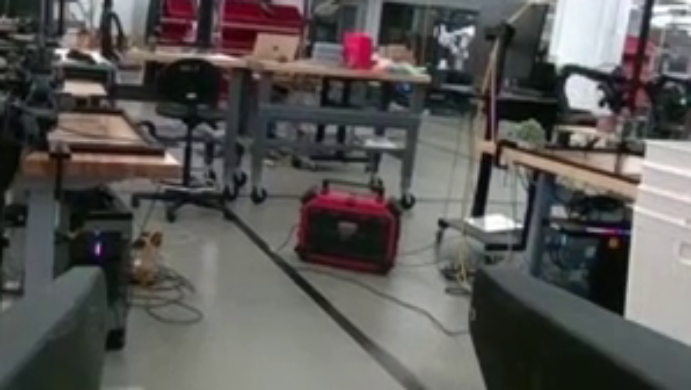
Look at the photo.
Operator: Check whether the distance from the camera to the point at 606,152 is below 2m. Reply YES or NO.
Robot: NO
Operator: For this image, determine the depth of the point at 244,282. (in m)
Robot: approximately 3.9m
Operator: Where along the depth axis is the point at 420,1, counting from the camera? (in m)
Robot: approximately 5.9m
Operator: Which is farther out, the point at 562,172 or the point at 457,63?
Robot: the point at 457,63
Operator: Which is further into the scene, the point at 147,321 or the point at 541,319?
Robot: the point at 147,321
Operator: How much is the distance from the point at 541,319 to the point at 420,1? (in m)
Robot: approximately 6.0m
